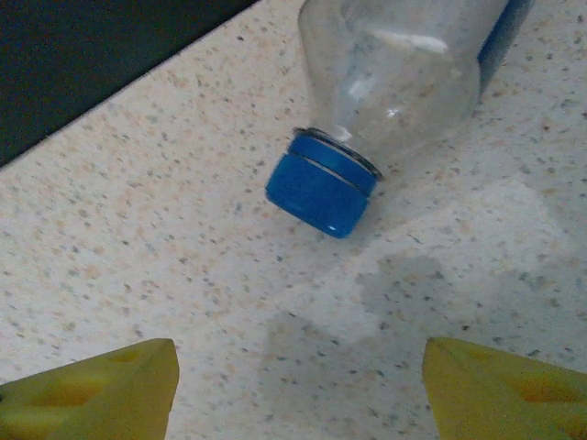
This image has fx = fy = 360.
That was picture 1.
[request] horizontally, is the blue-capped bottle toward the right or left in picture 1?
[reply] right
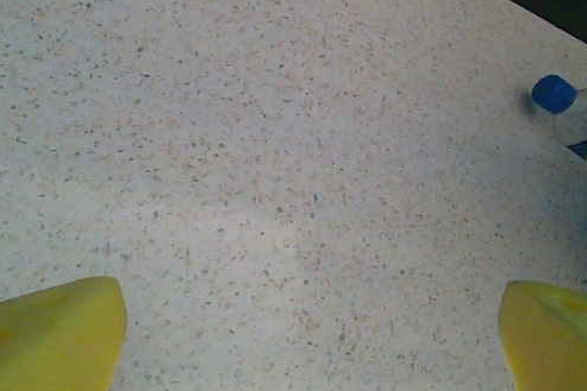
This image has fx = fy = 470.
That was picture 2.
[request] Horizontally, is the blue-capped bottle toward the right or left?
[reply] right
